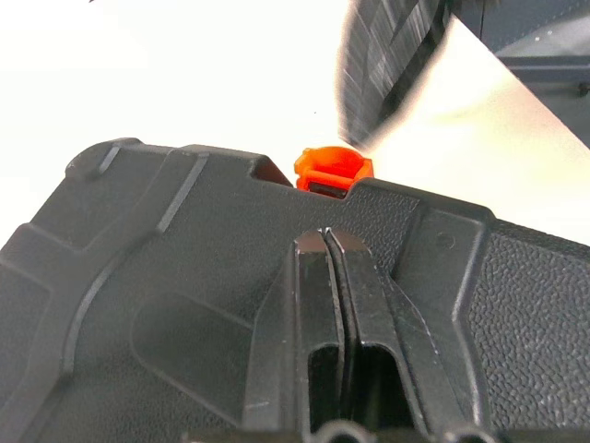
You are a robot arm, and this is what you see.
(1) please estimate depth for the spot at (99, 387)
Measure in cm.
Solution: ~11.3 cm
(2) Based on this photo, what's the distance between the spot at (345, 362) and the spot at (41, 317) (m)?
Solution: ~0.126 m
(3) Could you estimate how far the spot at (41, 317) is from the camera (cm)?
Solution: ~13.3 cm
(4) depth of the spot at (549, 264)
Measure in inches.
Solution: ~3.9 in
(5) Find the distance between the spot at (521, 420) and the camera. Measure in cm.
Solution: ~8.6 cm
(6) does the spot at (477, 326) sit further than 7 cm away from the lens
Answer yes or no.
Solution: Yes
